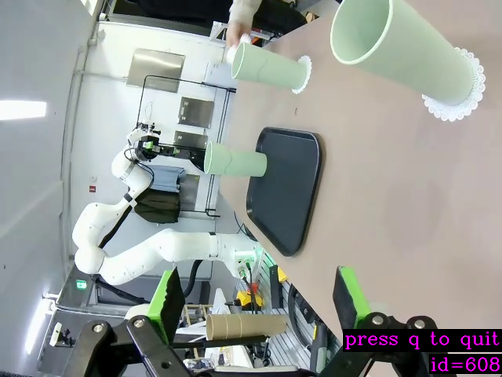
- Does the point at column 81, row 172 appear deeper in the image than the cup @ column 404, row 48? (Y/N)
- Y
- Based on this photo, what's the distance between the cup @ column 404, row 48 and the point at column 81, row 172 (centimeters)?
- 450.6 cm
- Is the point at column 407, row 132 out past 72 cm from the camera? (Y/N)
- N
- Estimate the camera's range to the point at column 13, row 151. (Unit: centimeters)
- 197.9 cm
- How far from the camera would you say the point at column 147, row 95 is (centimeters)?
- 383.6 cm
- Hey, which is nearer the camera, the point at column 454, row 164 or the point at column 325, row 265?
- the point at column 454, row 164
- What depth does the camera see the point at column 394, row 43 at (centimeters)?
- 18.2 cm
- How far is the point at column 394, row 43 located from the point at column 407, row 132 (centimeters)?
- 18.3 cm
